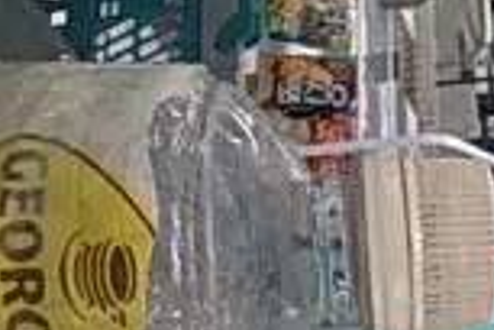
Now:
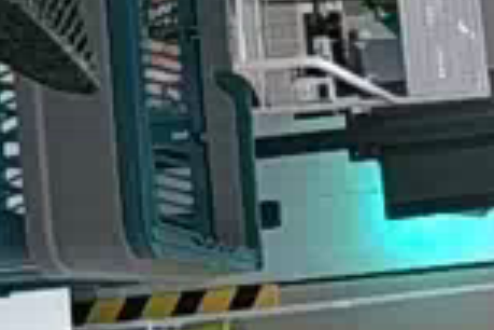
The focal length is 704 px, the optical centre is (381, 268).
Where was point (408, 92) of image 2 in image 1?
out of view
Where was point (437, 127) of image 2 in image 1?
out of view
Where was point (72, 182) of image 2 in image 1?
out of view
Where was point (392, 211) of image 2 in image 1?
out of view
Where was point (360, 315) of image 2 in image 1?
out of view
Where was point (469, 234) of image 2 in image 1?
out of view
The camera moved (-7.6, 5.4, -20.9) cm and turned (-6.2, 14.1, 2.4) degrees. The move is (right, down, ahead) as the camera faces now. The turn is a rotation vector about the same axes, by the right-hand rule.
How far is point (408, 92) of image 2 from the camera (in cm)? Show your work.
In image 1: out of view, so can't triangulate
Estimated depth ≈ 167.4 cm
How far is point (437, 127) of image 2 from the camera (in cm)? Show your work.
In image 1: out of view, so can't triangulate
Estimated depth ≈ 161.4 cm
